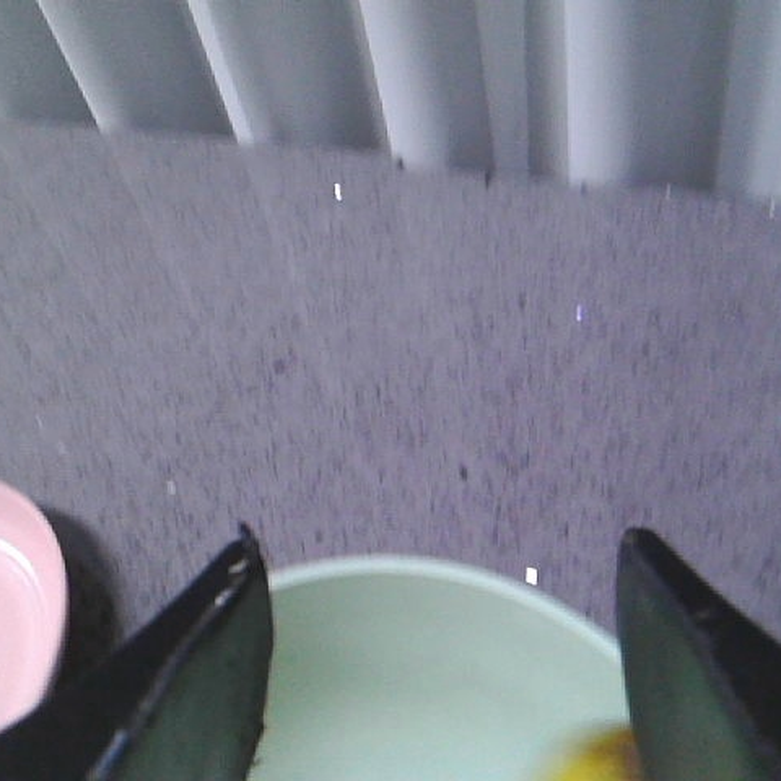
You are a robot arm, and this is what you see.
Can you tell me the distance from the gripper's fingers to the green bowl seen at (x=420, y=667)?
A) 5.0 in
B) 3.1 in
A) 5.0 in
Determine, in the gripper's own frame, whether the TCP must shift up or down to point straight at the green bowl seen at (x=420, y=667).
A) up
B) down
B) down
